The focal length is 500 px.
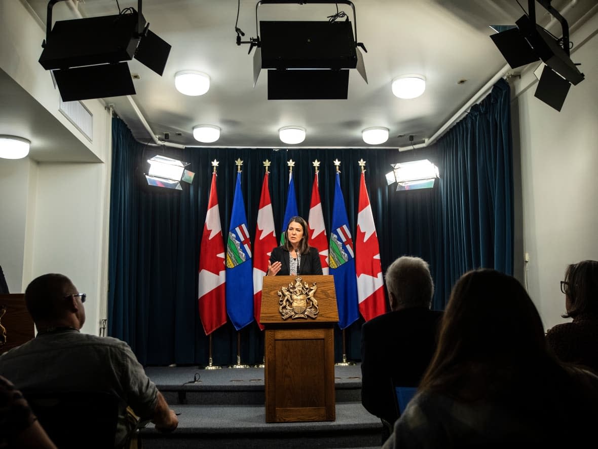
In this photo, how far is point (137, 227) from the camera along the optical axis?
19.5 ft

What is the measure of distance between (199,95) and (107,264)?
6.15 ft

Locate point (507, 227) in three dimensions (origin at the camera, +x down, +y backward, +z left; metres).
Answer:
(0.03, -4.20, -1.75)

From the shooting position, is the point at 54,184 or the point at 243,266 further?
the point at 243,266

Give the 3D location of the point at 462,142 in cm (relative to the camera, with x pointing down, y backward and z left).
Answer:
(-87, -527, -173)

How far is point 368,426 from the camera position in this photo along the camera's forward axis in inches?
148

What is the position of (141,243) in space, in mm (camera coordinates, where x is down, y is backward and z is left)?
(223, -5957, 1875)

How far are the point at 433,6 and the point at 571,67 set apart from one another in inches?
38.7

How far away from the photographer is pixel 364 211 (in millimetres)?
6082

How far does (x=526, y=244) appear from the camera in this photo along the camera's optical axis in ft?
13.8

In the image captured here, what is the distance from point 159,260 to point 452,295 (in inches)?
209

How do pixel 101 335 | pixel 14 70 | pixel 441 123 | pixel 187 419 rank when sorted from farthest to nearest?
pixel 441 123
pixel 101 335
pixel 187 419
pixel 14 70

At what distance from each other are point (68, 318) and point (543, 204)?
11.7ft

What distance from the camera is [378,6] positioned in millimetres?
3340

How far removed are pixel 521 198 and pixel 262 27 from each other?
2670 mm

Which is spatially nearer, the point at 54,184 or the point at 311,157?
the point at 54,184

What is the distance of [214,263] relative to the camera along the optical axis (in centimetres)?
584

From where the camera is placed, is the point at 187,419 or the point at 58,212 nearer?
the point at 187,419

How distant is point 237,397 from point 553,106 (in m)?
3.44

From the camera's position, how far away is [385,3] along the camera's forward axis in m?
3.31

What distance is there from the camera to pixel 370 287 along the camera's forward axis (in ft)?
19.3

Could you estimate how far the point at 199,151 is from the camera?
21.0 feet

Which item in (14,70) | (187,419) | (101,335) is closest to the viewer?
(14,70)
